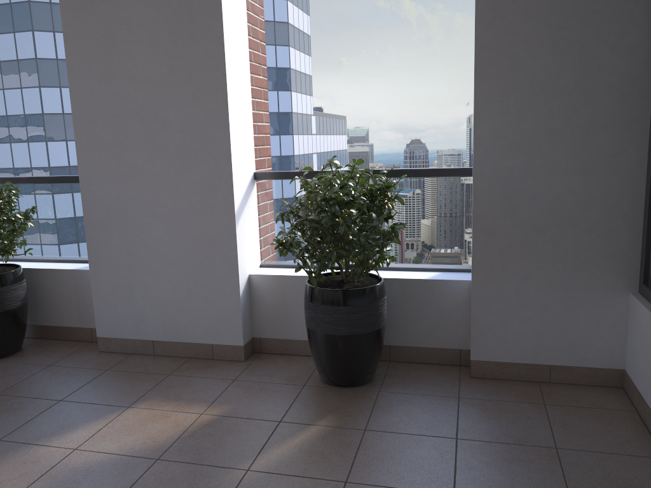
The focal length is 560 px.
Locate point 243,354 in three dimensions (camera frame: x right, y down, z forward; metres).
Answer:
(-0.49, 0.66, 3.35)

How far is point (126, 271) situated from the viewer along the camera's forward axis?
3.44 meters

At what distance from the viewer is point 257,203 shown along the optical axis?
139 inches

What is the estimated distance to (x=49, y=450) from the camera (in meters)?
2.44

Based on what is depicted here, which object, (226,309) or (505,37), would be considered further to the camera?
(226,309)

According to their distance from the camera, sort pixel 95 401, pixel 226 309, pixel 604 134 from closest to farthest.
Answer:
1. pixel 604 134
2. pixel 95 401
3. pixel 226 309

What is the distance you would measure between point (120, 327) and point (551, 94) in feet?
9.15

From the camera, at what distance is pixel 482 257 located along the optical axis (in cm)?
289

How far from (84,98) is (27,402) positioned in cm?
172

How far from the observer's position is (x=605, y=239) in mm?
2736

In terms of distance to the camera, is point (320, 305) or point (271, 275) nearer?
point (320, 305)

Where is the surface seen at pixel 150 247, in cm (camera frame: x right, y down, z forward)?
(-104, 2, 337)

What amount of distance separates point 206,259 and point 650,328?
7.49ft

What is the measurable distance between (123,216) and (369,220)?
1.57 metres

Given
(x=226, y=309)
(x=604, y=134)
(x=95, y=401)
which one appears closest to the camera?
(x=604, y=134)

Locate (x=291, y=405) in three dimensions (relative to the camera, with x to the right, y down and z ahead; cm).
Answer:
(-17, 80, 278)

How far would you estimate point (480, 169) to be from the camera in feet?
9.25

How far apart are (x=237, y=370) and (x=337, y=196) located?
1282mm

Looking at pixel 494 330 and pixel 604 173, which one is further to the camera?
pixel 494 330

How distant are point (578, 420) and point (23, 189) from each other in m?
3.72

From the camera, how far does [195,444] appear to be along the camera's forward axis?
8.03 feet

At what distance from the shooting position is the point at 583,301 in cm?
281

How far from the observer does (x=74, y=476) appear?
7.34 ft
